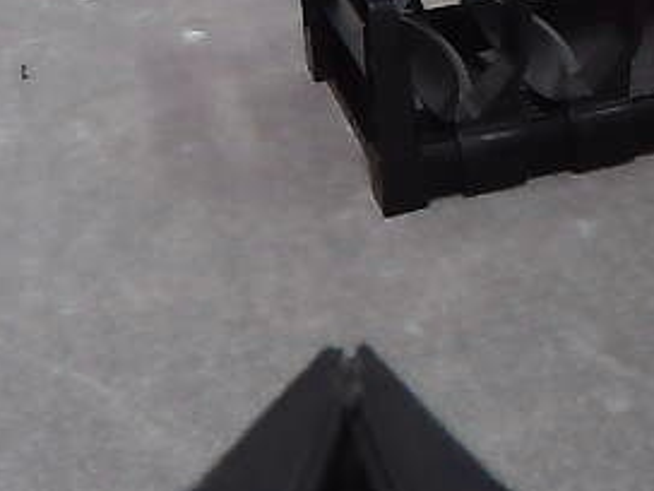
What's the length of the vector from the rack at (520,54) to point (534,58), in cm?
2.3 centimeters
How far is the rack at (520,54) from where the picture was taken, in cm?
37.9 centimeters
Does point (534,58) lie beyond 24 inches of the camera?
No
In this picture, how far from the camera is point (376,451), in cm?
10.2 centimeters
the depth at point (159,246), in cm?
36.9 centimeters
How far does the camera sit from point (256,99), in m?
0.448 meters
